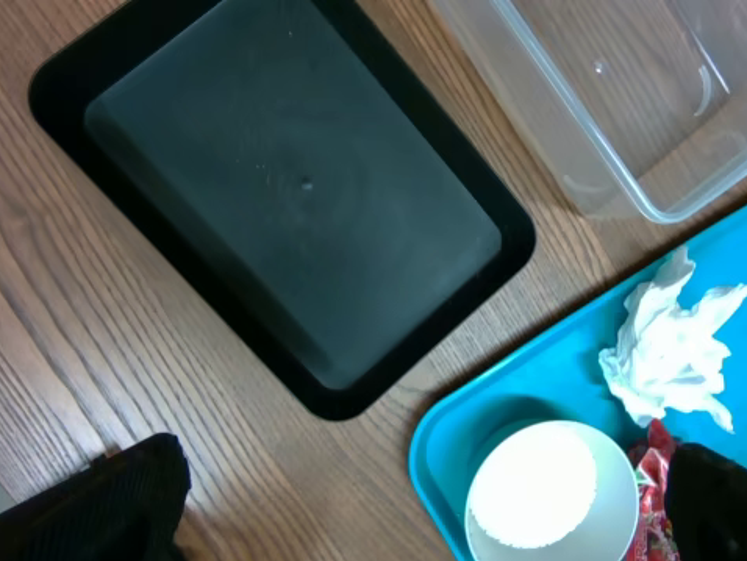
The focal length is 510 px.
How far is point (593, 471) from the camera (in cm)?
37.4
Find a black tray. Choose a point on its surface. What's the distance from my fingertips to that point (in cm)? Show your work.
Where the fingertips would meet: pixel (424, 462), depth ≈ 9.5 cm
Black tray: pixel (244, 116), depth ≈ 33.6 cm
Forward = object depth - fingertip depth = 33.6 - 9.5 = 24.1 cm
Right of the fingertips ≈ -12.2 cm
Down from the fingertips ≈ -14.5 cm
Total distance = sqrt(forward^2 + right^2 + down^2) = sqrt(24.1^2 + (-12.2)^2 + (-14.5)^2) = 30.7 cm
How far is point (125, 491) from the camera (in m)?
0.077
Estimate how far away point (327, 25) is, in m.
0.343
